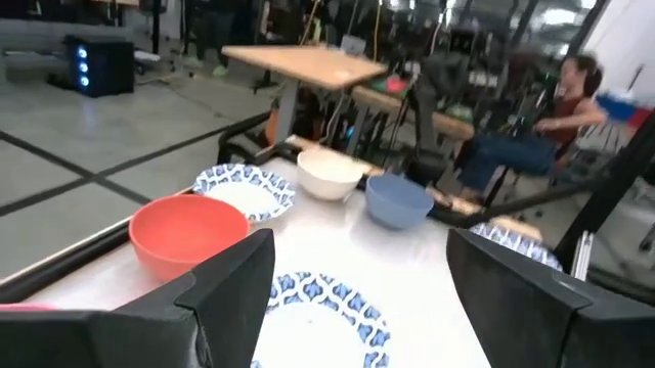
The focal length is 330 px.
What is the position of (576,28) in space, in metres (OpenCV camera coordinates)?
(2.275, -1.463, 3.027)

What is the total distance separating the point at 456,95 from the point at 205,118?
3.577 m

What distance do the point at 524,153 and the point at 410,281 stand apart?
1.974m

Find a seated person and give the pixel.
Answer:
[557,120]

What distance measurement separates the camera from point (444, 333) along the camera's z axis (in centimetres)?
50.0

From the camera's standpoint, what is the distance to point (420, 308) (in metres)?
0.536

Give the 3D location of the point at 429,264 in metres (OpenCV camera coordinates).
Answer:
(0.197, 0.155, 0.659)

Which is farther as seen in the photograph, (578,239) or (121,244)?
(578,239)

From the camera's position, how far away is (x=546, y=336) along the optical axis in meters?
0.064

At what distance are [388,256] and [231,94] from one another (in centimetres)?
459.2

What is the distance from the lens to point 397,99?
168.7 cm

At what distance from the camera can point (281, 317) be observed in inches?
16.72

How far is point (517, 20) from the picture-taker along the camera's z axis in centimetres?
314.1

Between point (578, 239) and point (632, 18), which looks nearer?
point (578, 239)

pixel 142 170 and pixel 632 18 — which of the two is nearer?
pixel 142 170

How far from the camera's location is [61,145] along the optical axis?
239.9 centimetres

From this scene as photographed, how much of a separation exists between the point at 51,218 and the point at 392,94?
1935 mm

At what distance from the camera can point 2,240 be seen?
1.552m
